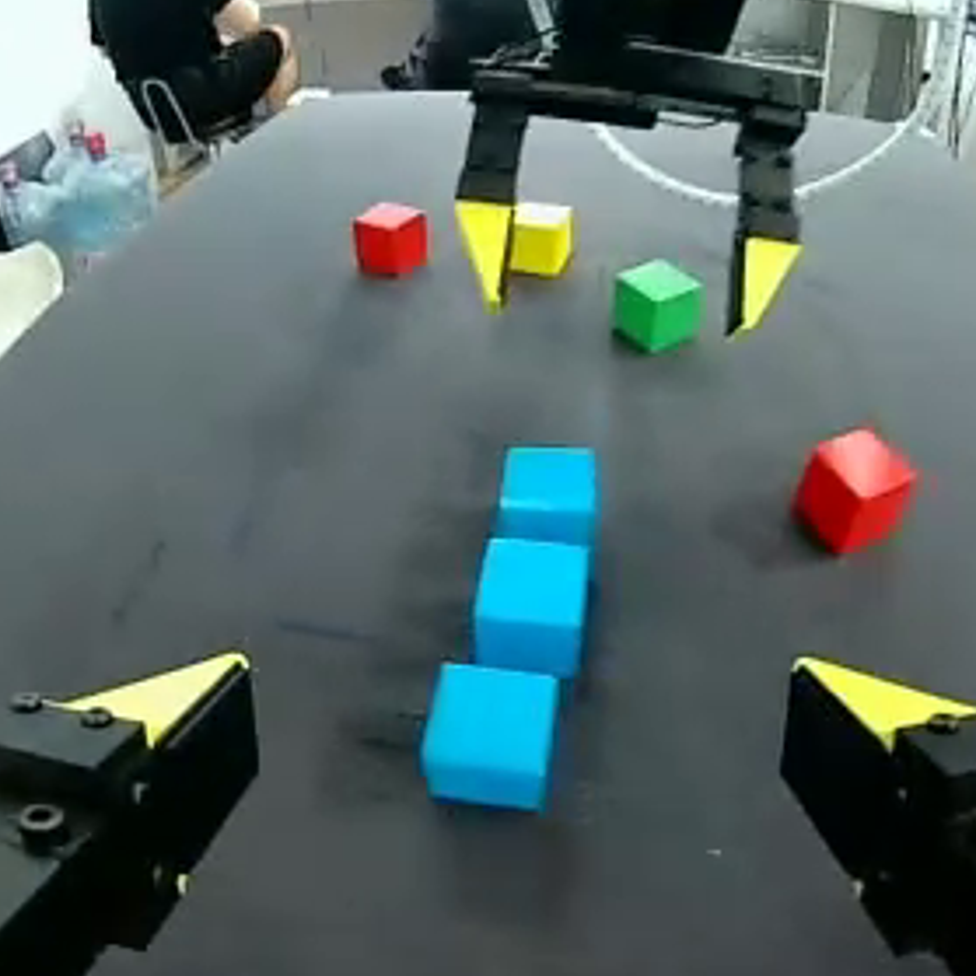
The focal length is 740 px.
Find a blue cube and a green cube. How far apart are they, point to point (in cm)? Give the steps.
Blue cube: pixel (488, 750), depth ≈ 17.0 cm
Green cube: pixel (659, 299), depth ≈ 33.6 cm
Offset across the image ≈ 15.4 cm
Depth offset = 33.6 - 17.0 = 16.6 cm
Total distance = √(offset across the image² + depth offset²) = √(15.4² + 16.6²) = 22.6 cm
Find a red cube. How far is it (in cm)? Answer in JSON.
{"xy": [851, 498], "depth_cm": 23.7}
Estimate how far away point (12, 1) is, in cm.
169.5
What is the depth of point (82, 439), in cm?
30.7
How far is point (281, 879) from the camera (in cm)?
16.3
